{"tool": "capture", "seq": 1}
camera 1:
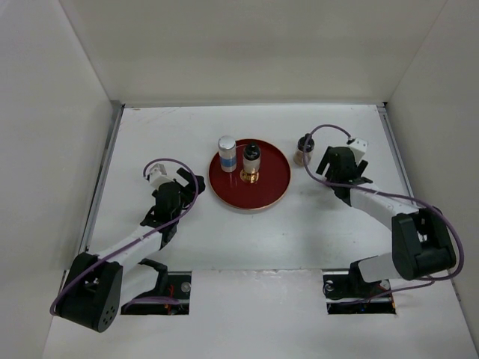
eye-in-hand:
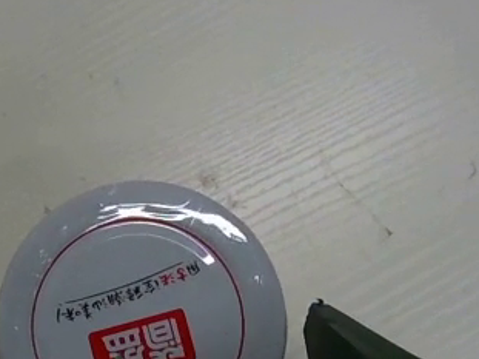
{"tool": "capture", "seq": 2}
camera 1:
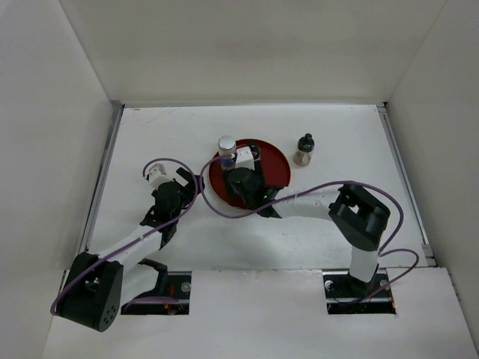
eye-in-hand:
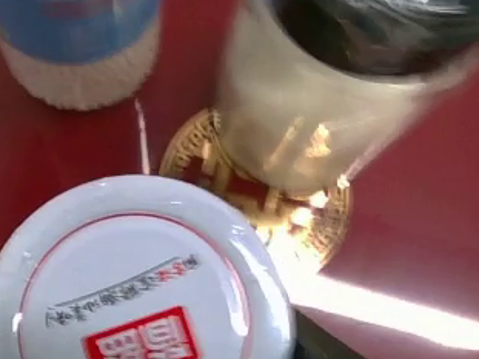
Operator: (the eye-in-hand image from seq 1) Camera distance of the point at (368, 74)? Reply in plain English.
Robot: The estimated depth of the point at (368, 74) from the camera is 235 mm.
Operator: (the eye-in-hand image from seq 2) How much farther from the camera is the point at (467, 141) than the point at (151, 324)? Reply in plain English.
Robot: Seen from the camera, the point at (467, 141) lies further off than the point at (151, 324) by about 135 mm.
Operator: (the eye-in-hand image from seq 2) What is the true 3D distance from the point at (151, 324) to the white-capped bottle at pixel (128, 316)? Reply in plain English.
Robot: The direct distance between the point at (151, 324) and the white-capped bottle at pixel (128, 316) works out to 5 mm.
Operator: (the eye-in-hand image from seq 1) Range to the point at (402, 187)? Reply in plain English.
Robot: The camera is separated from the point at (402, 187) by 227 mm.
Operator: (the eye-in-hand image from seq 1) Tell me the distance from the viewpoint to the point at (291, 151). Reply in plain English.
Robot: The point at (291, 151) has a depth from the camera of 228 mm.
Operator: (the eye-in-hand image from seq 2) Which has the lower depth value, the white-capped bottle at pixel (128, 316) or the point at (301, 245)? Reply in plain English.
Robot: Of the white-capped bottle at pixel (128, 316) and the point at (301, 245), nearest the camera position is the white-capped bottle at pixel (128, 316).
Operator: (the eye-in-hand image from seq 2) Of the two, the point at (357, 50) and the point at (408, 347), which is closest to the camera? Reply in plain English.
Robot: Comparing how far the point at (357, 50) and the point at (408, 347) are from the camera, the nearer is the point at (357, 50).
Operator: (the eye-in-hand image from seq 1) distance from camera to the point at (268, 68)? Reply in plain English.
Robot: The distance from the camera to the point at (268, 68) is 234 mm.
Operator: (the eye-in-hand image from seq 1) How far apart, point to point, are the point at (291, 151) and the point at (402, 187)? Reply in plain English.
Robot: From the point at (291, 151) to the point at (402, 187) it is 41 mm.
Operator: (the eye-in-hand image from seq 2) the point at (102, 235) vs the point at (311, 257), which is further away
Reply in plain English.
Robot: Between the point at (311, 257) and the point at (102, 235), the one that lies farther from the camera is the point at (311, 257).
